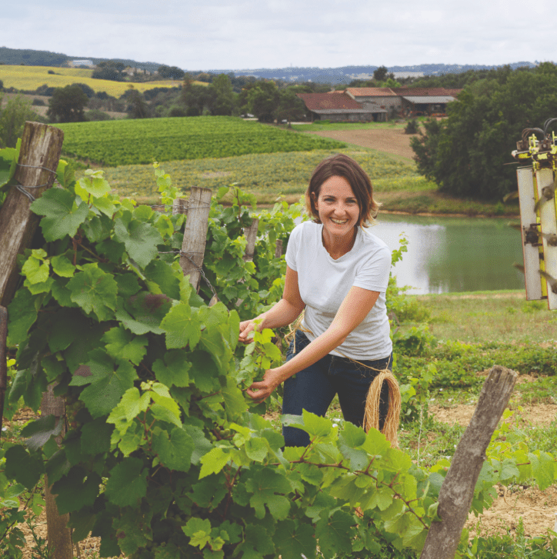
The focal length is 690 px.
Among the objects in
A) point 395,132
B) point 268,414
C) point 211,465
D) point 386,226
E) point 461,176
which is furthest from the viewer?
point 395,132

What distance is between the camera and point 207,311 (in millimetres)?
1893

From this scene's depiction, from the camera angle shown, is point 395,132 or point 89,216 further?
point 395,132

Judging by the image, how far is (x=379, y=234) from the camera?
29609 mm

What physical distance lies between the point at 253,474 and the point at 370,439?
0.33 m

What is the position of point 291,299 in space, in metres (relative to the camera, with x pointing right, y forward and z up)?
(0.06, 3.13, -0.09)

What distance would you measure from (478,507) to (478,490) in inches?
3.2

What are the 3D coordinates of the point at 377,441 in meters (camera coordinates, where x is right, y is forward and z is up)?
(0.27, 1.89, -0.45)

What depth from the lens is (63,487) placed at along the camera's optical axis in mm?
2031

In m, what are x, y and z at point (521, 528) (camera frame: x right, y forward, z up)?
(1.16, 3.25, -1.19)

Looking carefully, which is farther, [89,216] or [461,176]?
[461,176]

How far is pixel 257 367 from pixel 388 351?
2.14 feet

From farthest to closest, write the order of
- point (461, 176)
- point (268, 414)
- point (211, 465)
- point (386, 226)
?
point (461, 176)
point (386, 226)
point (268, 414)
point (211, 465)

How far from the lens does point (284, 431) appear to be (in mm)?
3024

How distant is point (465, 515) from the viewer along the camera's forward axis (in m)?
1.86

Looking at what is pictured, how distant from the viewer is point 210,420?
2.03 metres

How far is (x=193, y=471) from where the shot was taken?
1913 millimetres

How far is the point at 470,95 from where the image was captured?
147ft

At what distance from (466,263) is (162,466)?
24.6 metres

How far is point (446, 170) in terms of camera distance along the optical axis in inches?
1724

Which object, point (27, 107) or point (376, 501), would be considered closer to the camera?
point (376, 501)

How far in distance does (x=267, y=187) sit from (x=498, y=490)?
4067 cm

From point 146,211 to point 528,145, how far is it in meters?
5.74
